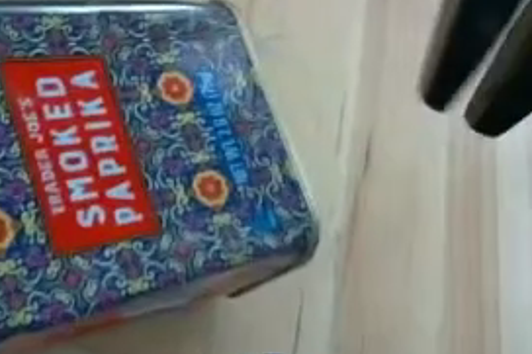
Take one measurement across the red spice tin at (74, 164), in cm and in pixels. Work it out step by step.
True size ≈ 6.0 cm
Edges: (33, 2), (113, 319)
Size in the image = √((113 − 33)² + (319 − 2)²) = 327 px
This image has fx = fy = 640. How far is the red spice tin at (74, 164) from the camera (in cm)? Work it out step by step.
Distance from the camera = focal length × true size / size in the image = 640 × 6.0 / 327 = 11.7 cm
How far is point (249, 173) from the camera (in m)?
0.13
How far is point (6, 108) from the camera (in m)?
0.11
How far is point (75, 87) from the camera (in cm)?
11.7
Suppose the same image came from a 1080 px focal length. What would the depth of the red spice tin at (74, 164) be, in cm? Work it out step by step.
Distance from the camera = focal length × true size / size in the image = 1080 × 6.0 / 327 = 19.8 cm
